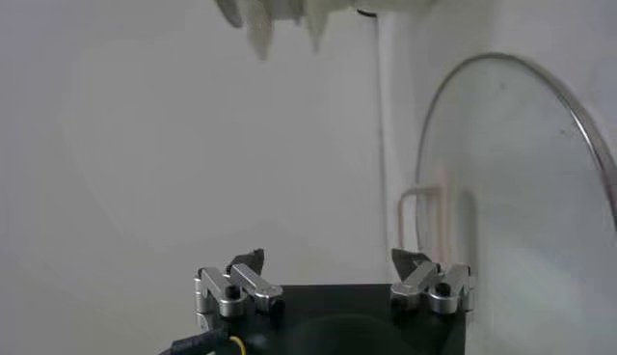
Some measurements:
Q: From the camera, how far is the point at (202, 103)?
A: I'd say 63.3 centimetres.
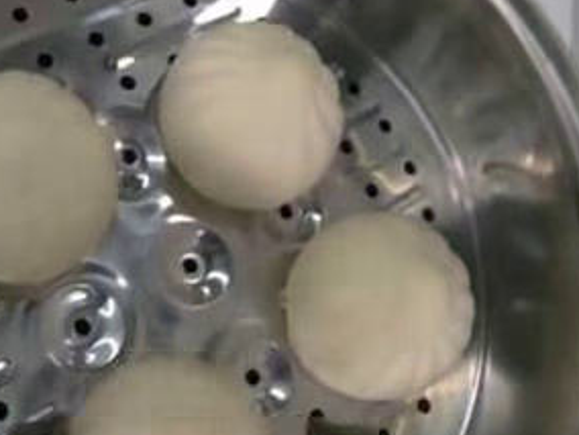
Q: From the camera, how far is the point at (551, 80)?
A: I'd say 27.6 centimetres.
